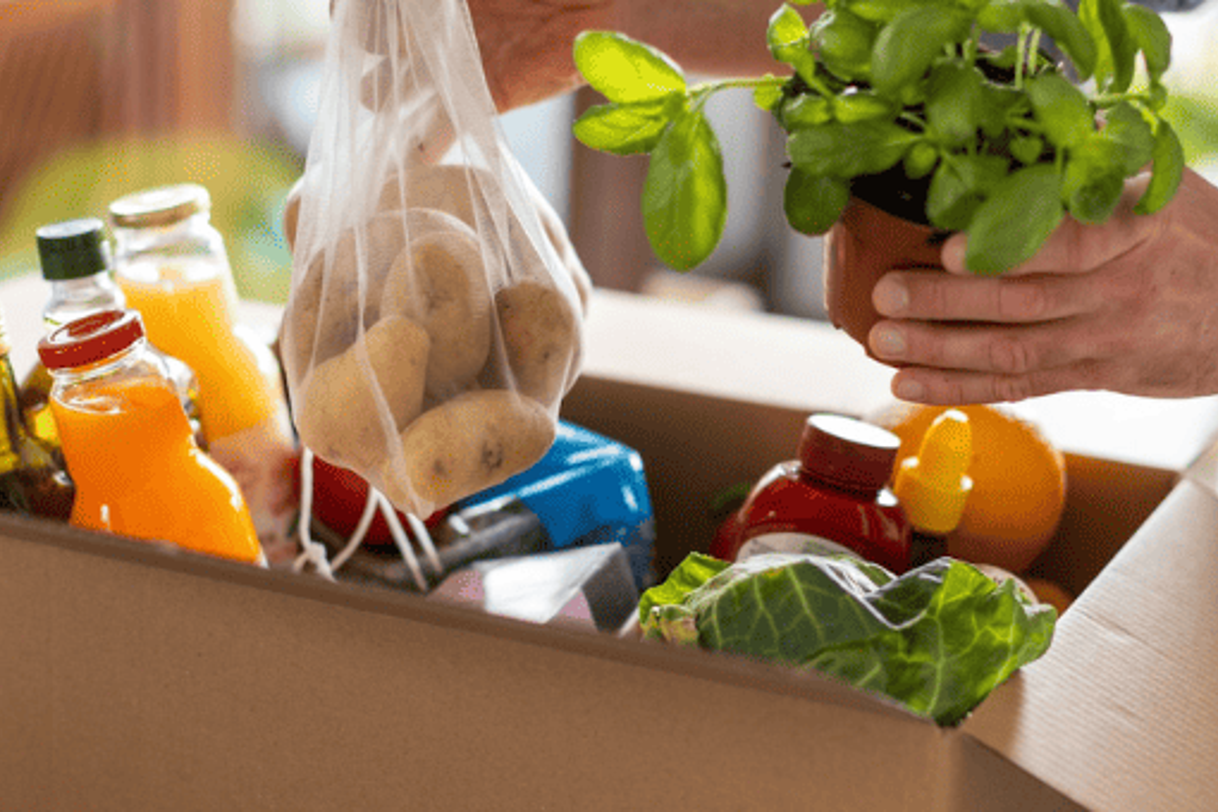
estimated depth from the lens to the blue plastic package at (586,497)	1012 mm.
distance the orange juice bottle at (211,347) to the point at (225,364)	12 mm.
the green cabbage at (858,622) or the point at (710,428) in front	The green cabbage at (858,622).
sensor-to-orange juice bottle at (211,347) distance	961 mm.
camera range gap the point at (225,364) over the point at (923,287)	235 mm.
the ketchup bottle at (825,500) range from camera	897 mm.
